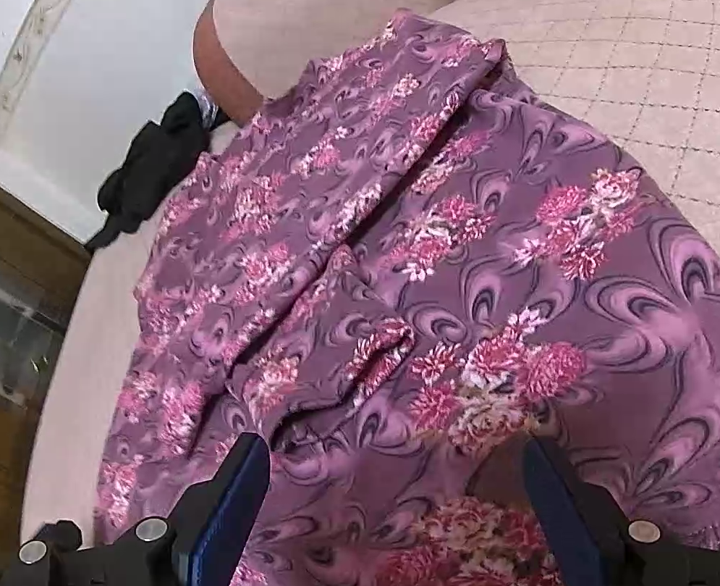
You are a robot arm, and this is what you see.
**What's the distance from my viewpoint to pixel 663,513?
a. 3.9 inches
b. 2.1 inches
c. 7.1 inches**
a. 3.9 inches

**Which is more close to camera, pixel 245,369 or pixel 238,116?
a. pixel 238,116
b. pixel 245,369**
b. pixel 245,369

**Which is nearer to us in this shot, pixel 623,369 or pixel 231,27?
a. pixel 623,369
b. pixel 231,27**
a. pixel 623,369

**is pixel 100,103 closer than 71 inches to the camera
a. No
b. Yes**
b. Yes

**How far back from the lens is pixel 74,302?
a. 44.7 inches
b. 103.7 inches
c. 68.1 inches**
a. 44.7 inches

